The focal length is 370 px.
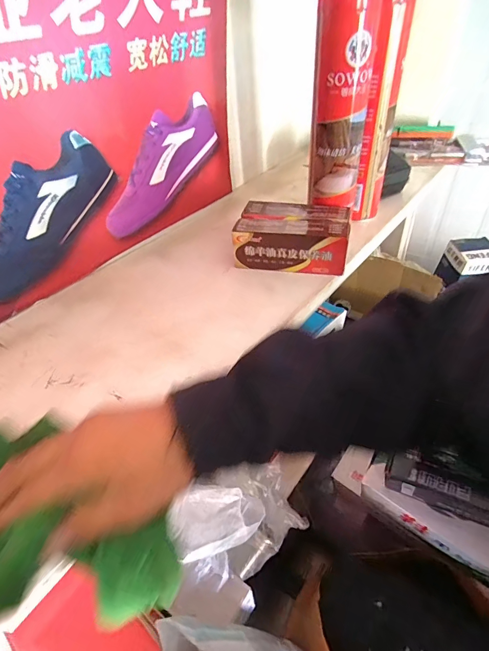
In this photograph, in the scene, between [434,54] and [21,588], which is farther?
[434,54]

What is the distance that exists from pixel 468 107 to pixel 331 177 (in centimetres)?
41.2

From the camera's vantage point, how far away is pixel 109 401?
0.340m

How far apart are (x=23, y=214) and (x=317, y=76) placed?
34.5cm

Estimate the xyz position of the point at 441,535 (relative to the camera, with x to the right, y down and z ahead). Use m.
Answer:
(0.264, 0.282, 0.497)

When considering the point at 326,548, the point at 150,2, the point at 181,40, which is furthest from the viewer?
the point at 326,548

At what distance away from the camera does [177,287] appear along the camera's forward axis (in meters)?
0.468

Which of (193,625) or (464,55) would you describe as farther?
(464,55)

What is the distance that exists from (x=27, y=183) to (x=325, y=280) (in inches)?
13.80

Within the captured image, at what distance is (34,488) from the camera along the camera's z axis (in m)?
0.239

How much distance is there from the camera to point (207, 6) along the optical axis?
0.424m

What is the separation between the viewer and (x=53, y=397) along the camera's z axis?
34.6cm

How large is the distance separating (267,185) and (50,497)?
0.566 metres

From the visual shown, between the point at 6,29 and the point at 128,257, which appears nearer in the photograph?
the point at 6,29

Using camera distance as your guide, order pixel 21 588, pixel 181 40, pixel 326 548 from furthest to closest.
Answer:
pixel 326 548, pixel 181 40, pixel 21 588

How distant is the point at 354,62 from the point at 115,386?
1.264 ft

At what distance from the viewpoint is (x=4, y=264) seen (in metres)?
0.412

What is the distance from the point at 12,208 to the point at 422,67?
52.9 centimetres

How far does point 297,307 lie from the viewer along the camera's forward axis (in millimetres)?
425

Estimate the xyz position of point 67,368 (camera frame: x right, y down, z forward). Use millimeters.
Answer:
(-179, 44, 374)

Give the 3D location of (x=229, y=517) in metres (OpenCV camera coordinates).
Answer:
(-0.016, 0.215, 0.414)

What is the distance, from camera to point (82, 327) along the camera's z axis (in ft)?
1.378

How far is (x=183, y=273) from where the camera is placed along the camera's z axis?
19.26 inches
